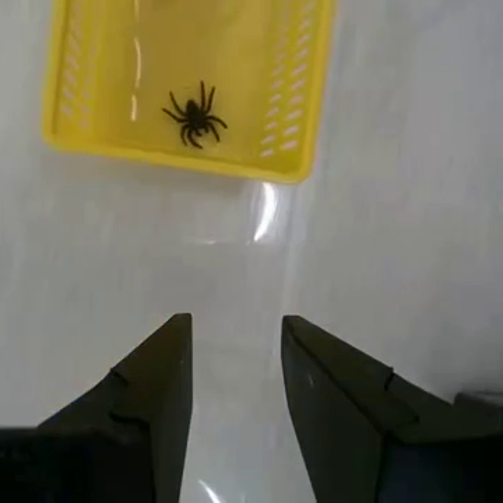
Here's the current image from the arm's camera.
Which border of the image, right or left, is nearer to the yellow basket located at 83,84?
A: left
B: right
A
Pulling the yellow basket located at 83,84 toward the side edge of the photo it's farthest from: left or right?
A: right
B: left
A
